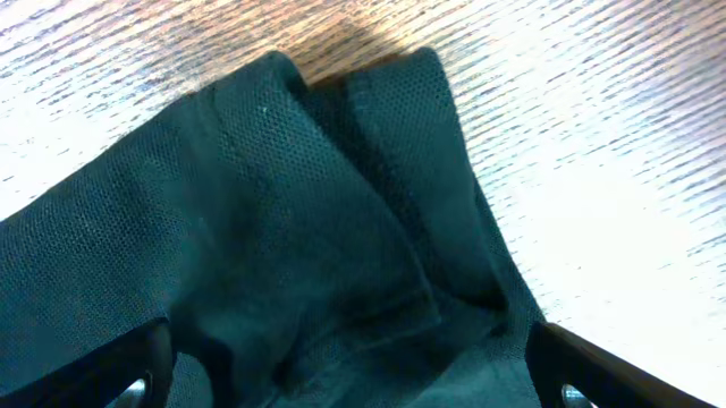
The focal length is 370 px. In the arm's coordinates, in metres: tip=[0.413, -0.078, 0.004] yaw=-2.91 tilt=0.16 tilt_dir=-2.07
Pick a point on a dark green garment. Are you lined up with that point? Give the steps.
Dark green garment: pixel (278, 220)
Spot straight below the gripper: (354, 313)
Error right in the image: about -0.020 m
Error up in the image: about 0.029 m
Image right, in the arm's axes = (cos(yaw), sin(yaw)) = (cos(-2.91), sin(-2.91)) = (-0.973, -0.230)
Image up, in the arm's axes = (-sin(yaw), cos(yaw)) = (0.230, -0.973)
Move = error right * image right + error up * image up = -0.020 * (-0.973, -0.230) + 0.029 * (0.230, -0.973) = (0.026, -0.024) m
Target = tip + move = (0.413, -0.078) + (0.026, -0.024) = (0.439, -0.102) m
Length of the move = sqrt(0.026^2 + (-0.024)^2) = 0.035 m
Lined up (within 0.02 m)? 0.035 >= 0.02, so no
